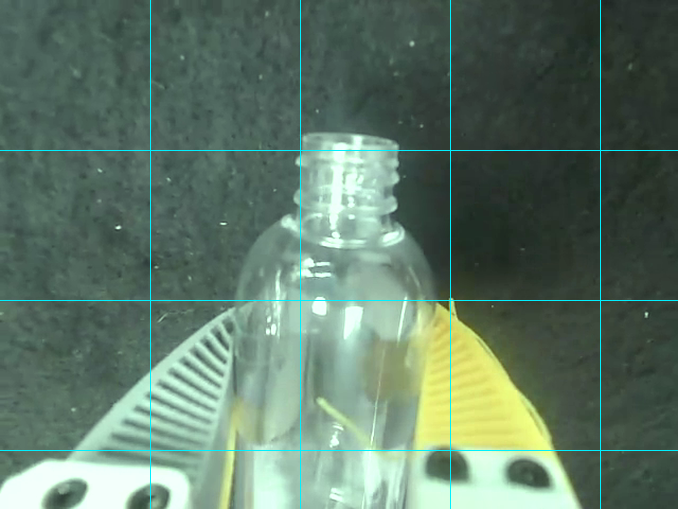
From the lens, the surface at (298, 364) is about 9.6 centimeters away.
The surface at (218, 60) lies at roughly 11.4 centimeters from the camera.
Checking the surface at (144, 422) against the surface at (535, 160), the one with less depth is the surface at (144, 422).
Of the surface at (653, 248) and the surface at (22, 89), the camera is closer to the surface at (22, 89).
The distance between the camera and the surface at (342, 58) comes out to 11.4 centimeters.
